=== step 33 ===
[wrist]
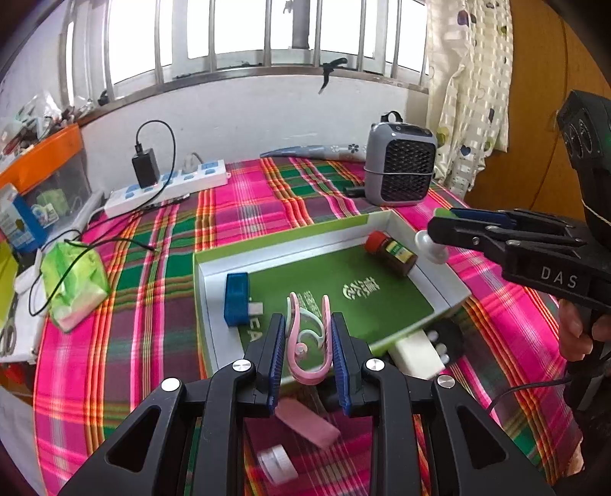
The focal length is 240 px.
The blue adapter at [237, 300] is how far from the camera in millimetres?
201

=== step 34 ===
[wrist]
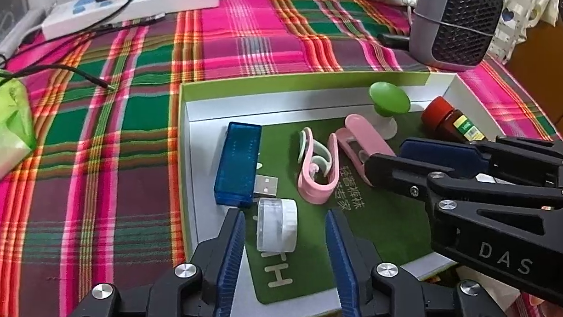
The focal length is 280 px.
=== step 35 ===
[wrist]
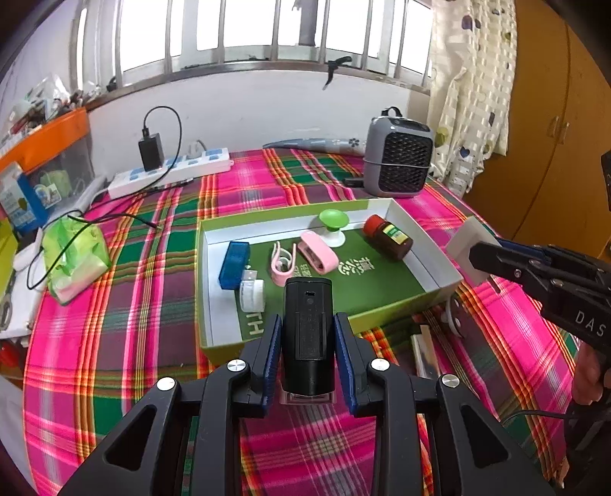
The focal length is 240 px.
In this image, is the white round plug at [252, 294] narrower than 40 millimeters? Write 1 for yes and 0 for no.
1

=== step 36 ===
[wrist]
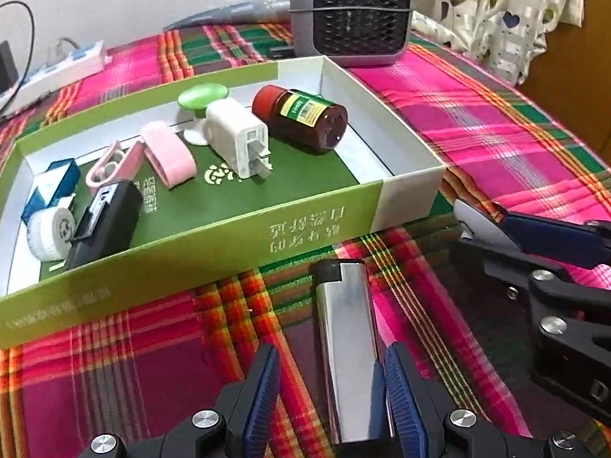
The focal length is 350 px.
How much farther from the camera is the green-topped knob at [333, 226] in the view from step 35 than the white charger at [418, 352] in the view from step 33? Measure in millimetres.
90

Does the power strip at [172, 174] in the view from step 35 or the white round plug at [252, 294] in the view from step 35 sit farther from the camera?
power strip

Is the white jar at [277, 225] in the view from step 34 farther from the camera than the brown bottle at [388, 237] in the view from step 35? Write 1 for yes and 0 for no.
0

